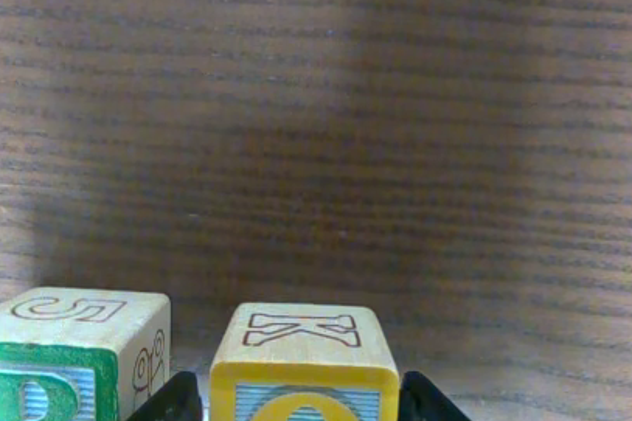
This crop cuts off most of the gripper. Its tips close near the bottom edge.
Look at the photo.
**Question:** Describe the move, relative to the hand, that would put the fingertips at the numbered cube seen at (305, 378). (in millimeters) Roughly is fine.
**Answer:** 3 to the right; 17 up; 12 back

